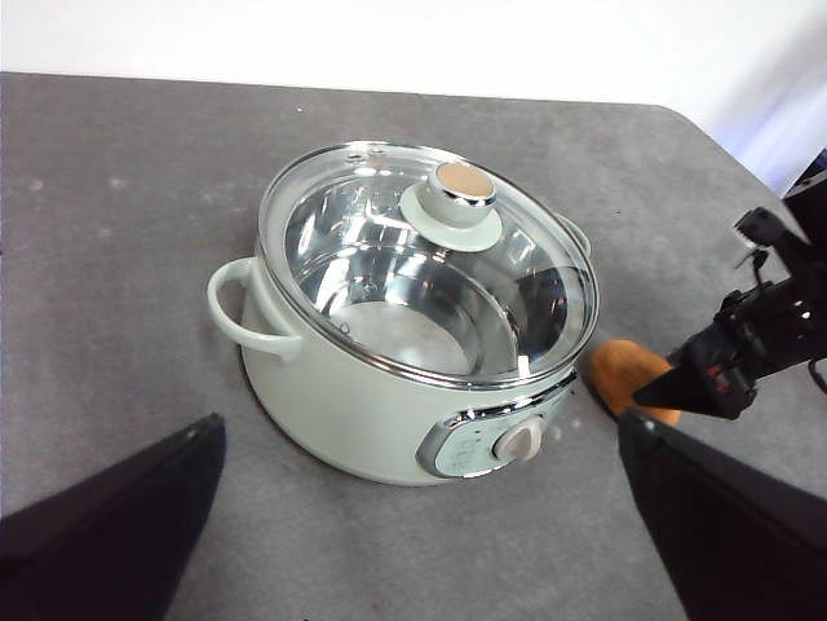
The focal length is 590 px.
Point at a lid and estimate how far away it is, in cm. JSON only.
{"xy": [434, 272], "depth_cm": 50.9}
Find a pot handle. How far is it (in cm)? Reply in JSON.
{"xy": [286, 348], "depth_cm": 34.0}
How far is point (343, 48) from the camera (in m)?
0.778
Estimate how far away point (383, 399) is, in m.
0.338
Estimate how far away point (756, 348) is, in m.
0.408
